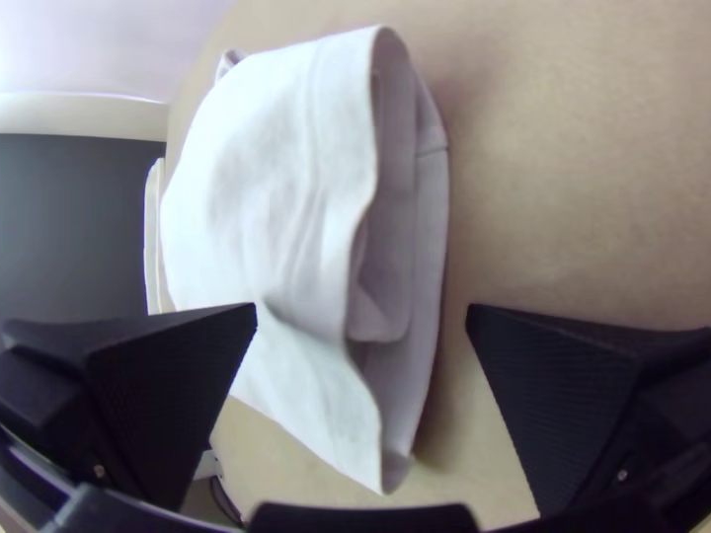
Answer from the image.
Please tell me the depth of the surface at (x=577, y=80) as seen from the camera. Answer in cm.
7.1cm
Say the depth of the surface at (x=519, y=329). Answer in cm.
7.4cm
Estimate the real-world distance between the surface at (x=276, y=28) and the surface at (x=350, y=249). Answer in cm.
20.4cm
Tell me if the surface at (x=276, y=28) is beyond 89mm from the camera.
yes
